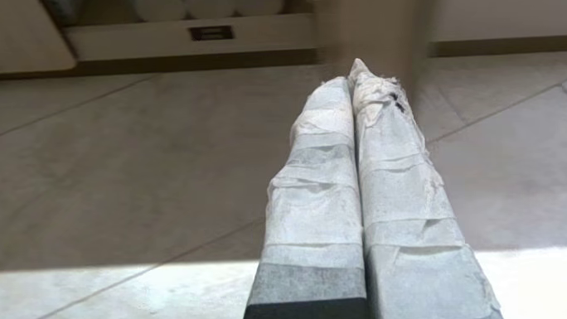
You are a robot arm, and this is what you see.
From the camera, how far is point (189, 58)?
0.954 meters

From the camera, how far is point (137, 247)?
0.796 meters

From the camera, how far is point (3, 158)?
0.900 meters

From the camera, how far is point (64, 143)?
0.905 meters

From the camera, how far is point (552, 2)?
0.797 meters

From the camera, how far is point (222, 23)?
0.855 meters

